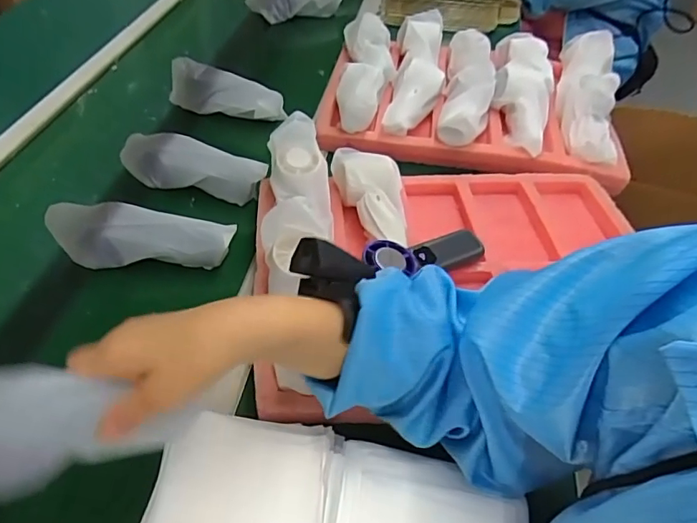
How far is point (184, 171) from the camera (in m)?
0.632
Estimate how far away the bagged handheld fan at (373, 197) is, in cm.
59.4
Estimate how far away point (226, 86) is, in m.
0.763
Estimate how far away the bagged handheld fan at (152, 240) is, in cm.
57.1
